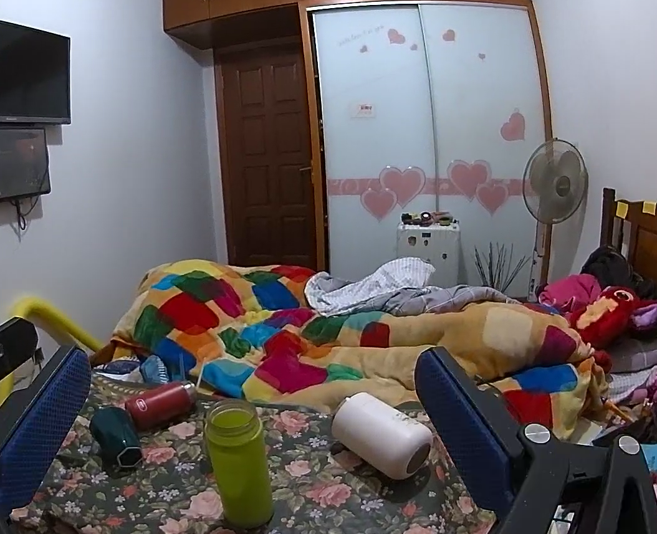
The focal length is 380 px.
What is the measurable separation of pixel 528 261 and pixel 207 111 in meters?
2.728

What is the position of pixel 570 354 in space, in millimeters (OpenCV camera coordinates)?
(615, 222, 810)

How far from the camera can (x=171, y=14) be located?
7.114 ft

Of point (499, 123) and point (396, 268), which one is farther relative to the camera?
point (499, 123)

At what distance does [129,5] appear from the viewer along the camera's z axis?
1769 mm

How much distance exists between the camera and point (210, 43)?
2.649 m

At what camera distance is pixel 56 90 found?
1.246 metres

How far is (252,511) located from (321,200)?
2.138m

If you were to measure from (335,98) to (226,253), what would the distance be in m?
1.685

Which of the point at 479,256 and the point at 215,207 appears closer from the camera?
the point at 479,256

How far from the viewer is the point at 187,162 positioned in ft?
8.830

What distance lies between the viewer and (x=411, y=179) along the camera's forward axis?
2320 millimetres

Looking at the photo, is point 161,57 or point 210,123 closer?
point 161,57

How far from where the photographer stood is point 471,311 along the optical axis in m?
0.911

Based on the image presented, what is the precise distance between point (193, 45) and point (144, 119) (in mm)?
1032

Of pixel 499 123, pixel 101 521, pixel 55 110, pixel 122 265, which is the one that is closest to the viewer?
pixel 101 521

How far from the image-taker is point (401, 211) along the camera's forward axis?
237.6 centimetres

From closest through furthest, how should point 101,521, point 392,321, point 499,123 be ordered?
point 101,521
point 392,321
point 499,123

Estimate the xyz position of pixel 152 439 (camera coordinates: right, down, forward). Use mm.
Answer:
(-277, 295, 547)

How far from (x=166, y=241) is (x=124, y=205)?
507 millimetres

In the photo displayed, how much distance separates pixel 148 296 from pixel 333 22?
2.034m

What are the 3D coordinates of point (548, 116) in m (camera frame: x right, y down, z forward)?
(1.469, -0.905, 2.050)

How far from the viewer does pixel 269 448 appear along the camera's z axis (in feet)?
1.795
